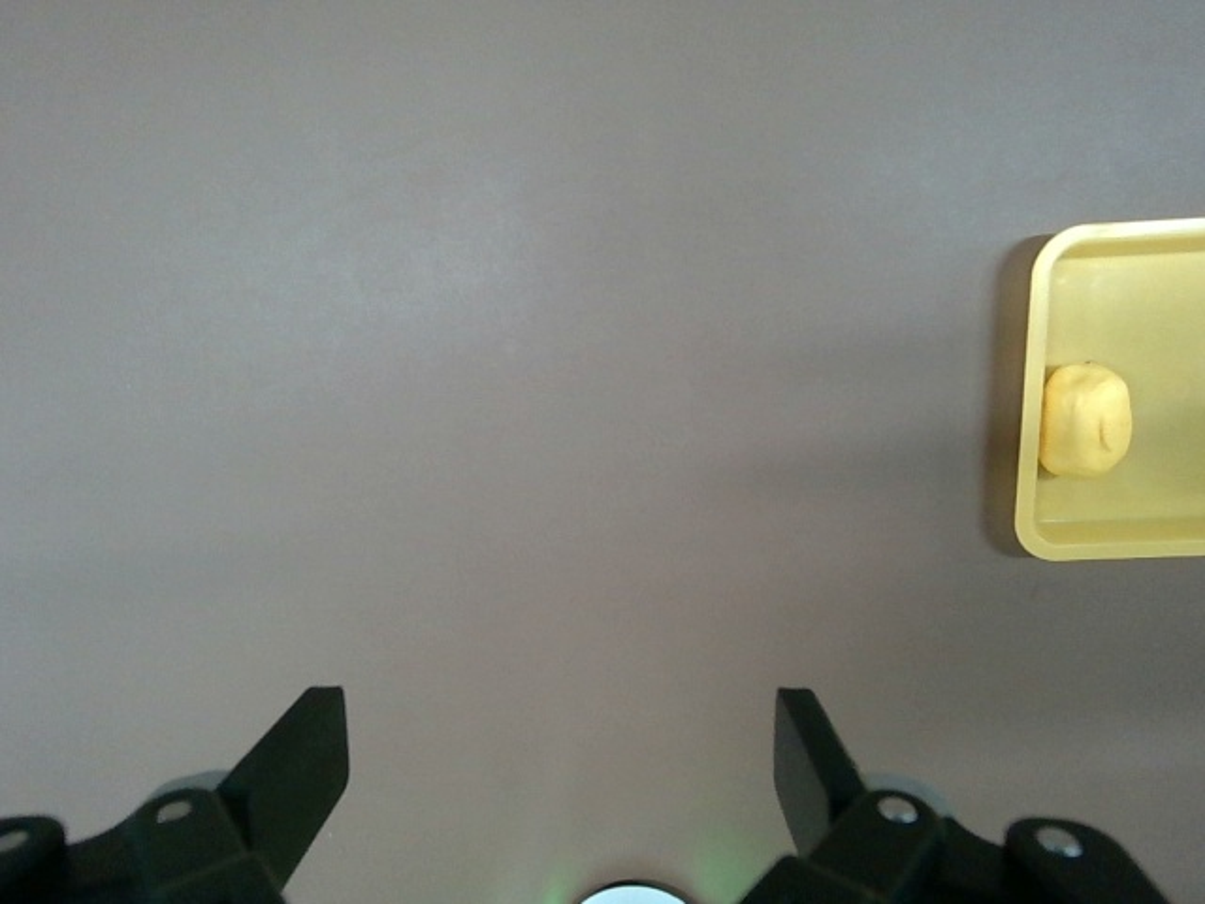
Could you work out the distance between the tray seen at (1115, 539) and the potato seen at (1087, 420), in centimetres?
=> Around 11.7 centimetres.
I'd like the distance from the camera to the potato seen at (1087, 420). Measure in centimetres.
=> Around 54.5 centimetres.
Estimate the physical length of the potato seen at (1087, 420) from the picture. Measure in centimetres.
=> Around 8.8 centimetres.
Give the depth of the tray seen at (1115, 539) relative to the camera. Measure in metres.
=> Around 0.590 metres.
